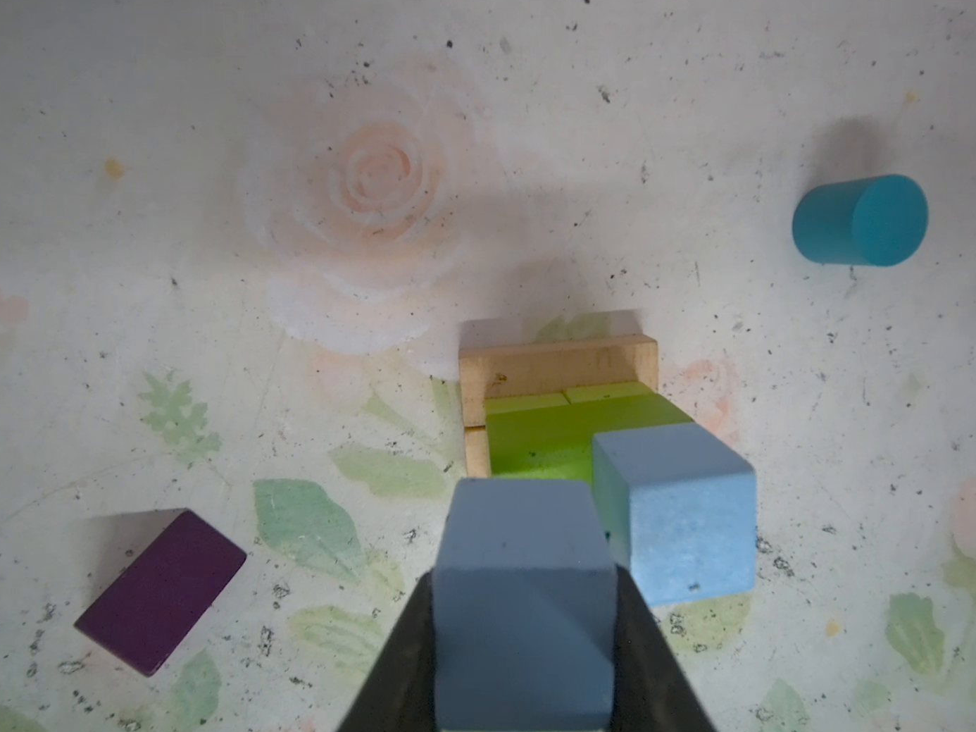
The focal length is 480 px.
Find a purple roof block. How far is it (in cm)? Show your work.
Location: (161, 592)
Endpoints: (129, 565), (198, 620)
Apparent size = sqrt((198 - 129)^2 + (620 - 565)^2) = 88 px
True size: about 3.0 cm
Distance from the camera = focal length * true size / apparent size = 480 * 3.0 / 88 = 16.4 cm
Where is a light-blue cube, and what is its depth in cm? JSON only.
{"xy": [686, 516], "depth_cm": 10.6}
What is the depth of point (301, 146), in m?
0.17
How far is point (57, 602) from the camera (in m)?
0.18
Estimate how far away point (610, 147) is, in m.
0.18
